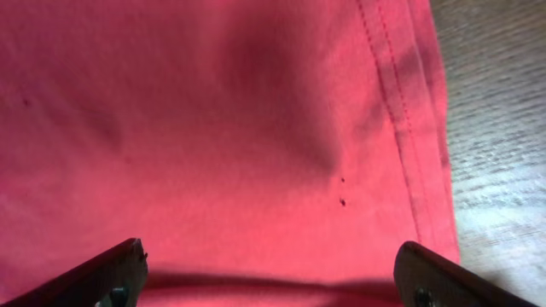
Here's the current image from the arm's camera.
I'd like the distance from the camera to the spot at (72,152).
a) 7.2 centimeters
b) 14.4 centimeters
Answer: b)
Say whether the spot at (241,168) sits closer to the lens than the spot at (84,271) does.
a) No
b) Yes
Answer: a)
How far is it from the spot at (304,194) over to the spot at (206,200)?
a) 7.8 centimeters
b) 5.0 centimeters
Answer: b)
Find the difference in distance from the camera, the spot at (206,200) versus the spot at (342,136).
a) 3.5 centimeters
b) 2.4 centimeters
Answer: b)
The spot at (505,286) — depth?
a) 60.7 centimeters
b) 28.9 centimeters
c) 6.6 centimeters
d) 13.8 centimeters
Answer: d)
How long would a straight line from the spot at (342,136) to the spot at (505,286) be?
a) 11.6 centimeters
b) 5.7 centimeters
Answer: a)
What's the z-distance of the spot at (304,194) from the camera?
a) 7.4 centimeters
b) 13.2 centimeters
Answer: b)
